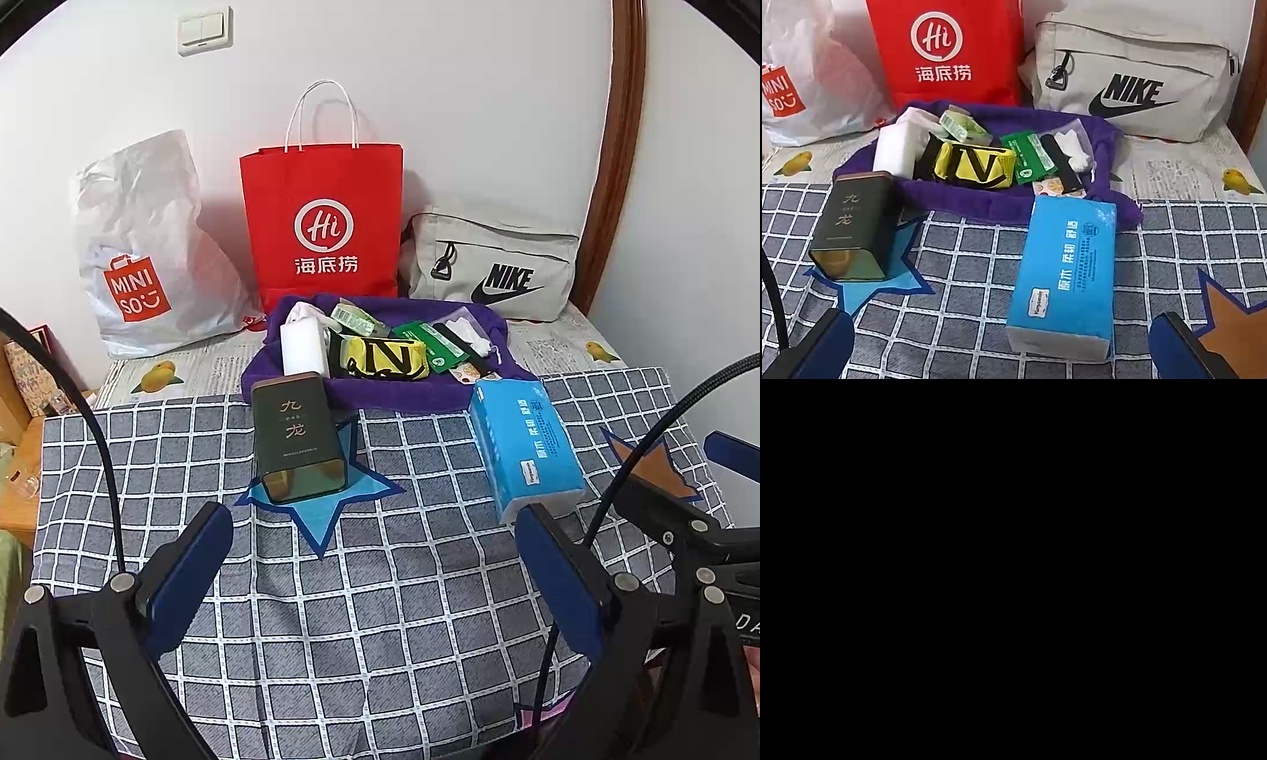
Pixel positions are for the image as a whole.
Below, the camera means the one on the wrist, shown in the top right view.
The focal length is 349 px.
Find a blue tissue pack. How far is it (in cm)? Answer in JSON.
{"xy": [1066, 275], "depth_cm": 29.4}
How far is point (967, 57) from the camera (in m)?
0.498
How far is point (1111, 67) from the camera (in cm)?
47.5
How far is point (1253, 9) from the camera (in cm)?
47.4
